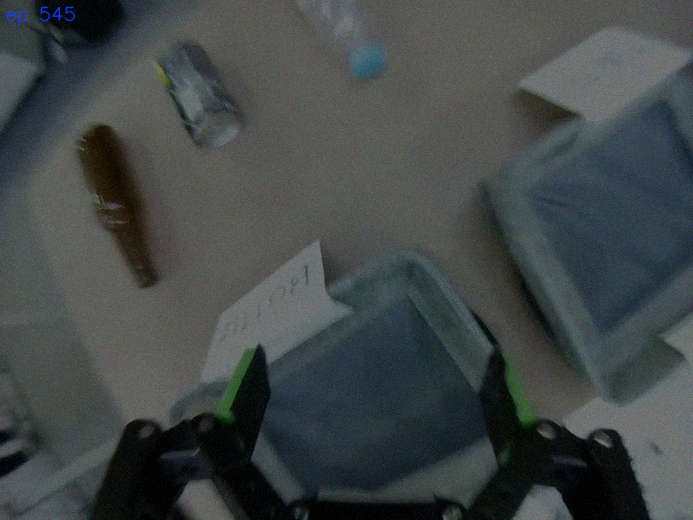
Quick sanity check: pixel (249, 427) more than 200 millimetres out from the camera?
nope
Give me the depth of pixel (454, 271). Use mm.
307 millimetres
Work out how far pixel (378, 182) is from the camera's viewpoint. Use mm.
316 millimetres
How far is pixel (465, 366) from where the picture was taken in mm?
311 millimetres
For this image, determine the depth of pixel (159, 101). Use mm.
335 millimetres
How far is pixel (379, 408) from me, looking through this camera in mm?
321 millimetres
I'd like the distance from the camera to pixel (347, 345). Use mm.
322 millimetres
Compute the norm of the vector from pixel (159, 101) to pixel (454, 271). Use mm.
317 millimetres
